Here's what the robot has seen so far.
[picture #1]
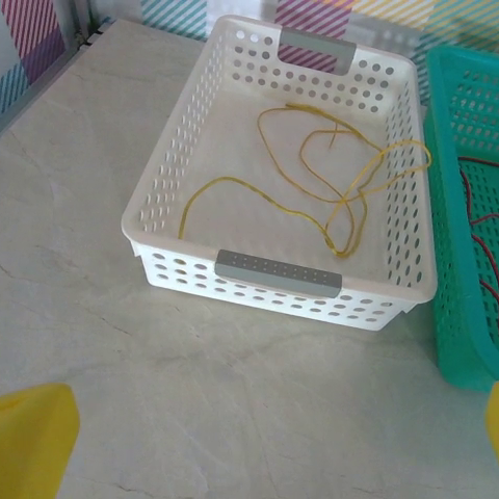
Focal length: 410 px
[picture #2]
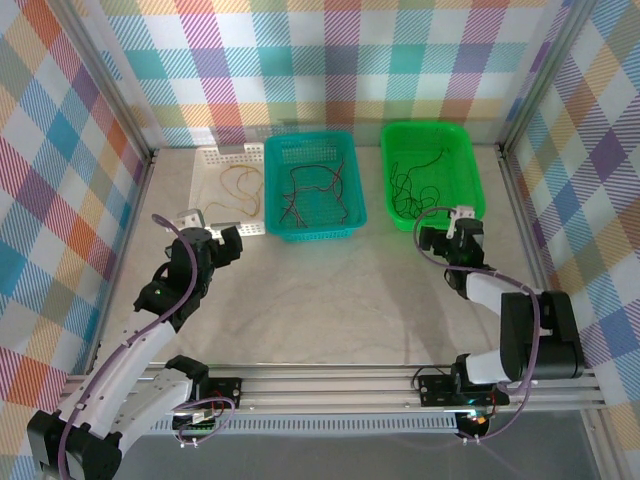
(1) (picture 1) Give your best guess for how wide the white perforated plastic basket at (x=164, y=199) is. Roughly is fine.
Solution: 0.21 m
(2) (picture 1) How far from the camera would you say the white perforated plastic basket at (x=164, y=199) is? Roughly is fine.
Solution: 0.33 m
